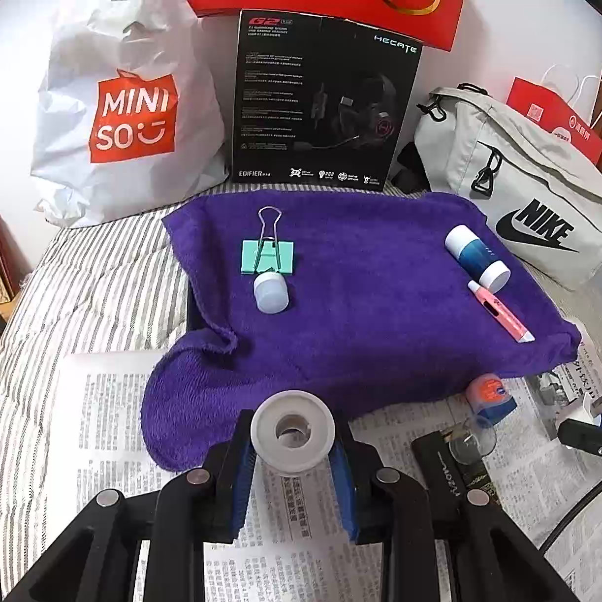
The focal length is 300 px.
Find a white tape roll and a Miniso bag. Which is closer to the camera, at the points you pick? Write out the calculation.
White tape roll: at (291, 429), depth ~ 10.7 cm
Miniso bag: at (130, 132), depth ~ 19.3 cm
Depths: 10.7 < 19.3
Closer: white tape roll
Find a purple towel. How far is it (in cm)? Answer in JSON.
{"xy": [382, 323], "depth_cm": 22.1}
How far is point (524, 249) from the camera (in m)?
0.311
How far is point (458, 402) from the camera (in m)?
0.191
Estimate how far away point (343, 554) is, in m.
0.130
